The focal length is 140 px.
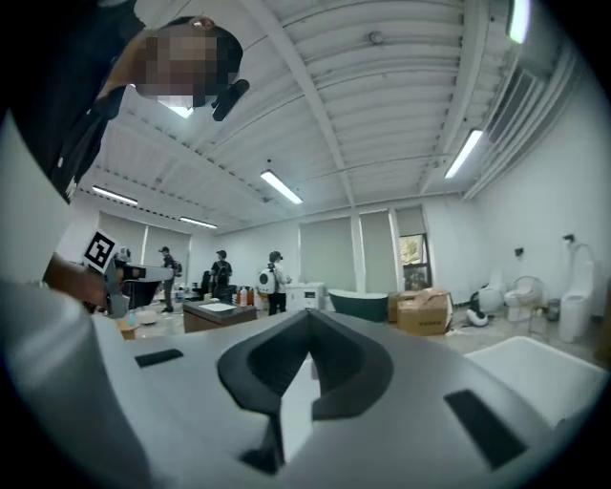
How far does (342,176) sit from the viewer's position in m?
2.385

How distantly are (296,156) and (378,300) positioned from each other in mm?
3011

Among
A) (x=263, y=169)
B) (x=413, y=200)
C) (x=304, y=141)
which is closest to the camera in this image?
(x=304, y=141)

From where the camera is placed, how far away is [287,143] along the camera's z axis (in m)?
1.853

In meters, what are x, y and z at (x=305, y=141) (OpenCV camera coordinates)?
(-0.063, -1.448, 1.838)

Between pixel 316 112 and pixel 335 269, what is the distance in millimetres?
3306

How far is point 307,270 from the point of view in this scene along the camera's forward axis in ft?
13.139

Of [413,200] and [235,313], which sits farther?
[413,200]

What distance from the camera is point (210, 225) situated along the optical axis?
14.006ft

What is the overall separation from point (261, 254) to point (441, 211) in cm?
538.0

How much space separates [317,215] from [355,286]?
222.2 cm

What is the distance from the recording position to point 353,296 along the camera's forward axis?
2.768 metres

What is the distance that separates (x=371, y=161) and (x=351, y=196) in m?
0.945

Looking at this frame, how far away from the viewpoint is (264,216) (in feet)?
15.228

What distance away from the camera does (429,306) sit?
166.3 centimetres

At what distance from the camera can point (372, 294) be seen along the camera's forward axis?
2.879 m

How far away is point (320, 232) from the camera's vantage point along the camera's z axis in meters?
4.069

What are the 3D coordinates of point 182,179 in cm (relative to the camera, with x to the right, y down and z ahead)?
(-264.9, -131.0, 227.4)

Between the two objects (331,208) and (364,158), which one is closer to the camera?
(364,158)

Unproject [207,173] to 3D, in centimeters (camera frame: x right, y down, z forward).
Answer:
(-173.6, -116.3, 200.0)

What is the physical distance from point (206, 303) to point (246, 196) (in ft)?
7.336

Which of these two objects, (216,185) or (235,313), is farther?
(216,185)

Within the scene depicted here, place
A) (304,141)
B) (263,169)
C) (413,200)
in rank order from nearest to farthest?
(304,141)
(263,169)
(413,200)
